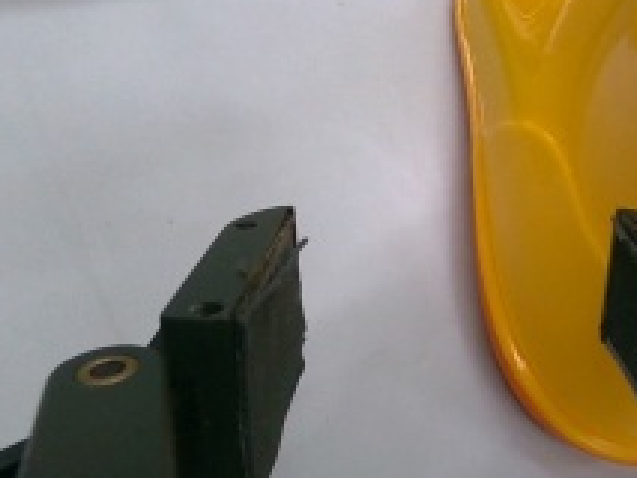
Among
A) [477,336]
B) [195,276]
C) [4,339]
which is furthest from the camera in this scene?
[477,336]

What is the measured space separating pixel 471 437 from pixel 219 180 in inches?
3.52

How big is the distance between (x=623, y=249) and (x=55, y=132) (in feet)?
0.443

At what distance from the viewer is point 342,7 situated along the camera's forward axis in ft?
0.711

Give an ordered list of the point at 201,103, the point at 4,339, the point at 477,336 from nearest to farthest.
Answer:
1. the point at 4,339
2. the point at 477,336
3. the point at 201,103

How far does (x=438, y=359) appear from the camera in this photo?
0.512 ft

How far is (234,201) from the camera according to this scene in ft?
0.554

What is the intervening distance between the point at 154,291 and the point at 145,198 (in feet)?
0.082

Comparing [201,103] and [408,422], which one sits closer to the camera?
[408,422]

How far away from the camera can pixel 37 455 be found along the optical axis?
6.4 cm

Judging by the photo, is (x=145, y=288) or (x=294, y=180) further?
(x=294, y=180)

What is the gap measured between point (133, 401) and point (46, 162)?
10.9cm

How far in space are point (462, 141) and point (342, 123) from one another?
3.8cm

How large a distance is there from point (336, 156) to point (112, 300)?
71 mm

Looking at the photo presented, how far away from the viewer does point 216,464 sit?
0.082 metres

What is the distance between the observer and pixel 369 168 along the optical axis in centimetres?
18.4

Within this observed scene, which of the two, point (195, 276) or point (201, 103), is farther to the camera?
point (201, 103)

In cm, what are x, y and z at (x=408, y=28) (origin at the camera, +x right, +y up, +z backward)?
(3.1, 7.1, -21.9)

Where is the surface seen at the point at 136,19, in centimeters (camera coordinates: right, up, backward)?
(-5.0, 6.2, -19.4)

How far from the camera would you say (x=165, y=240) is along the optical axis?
159 mm

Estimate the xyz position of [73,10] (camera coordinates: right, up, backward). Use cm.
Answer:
(-6.6, 6.2, -19.1)

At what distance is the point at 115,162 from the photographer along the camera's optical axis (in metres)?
0.168

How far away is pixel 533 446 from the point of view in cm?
14.9
